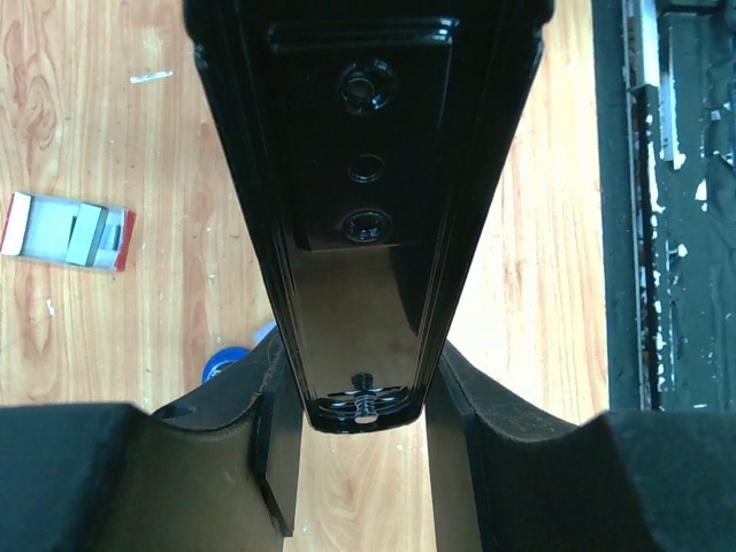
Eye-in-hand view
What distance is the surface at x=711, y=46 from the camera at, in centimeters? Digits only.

31.3

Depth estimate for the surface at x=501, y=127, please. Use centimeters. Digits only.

5.6

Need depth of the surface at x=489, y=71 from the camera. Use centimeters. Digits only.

5.0

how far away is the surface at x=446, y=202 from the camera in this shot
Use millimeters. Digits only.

66

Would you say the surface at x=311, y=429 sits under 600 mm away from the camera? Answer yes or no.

Yes

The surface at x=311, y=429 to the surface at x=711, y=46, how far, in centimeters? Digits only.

37.9

